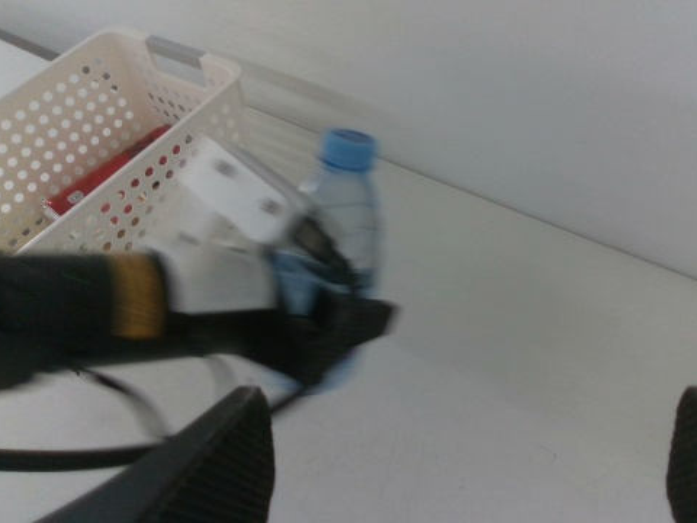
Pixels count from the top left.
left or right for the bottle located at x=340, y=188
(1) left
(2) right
1
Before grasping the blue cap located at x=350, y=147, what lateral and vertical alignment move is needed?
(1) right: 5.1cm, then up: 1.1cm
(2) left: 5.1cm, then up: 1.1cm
2
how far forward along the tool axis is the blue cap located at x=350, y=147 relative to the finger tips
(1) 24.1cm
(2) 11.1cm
1
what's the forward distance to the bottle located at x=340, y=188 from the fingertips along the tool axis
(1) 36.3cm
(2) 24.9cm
2
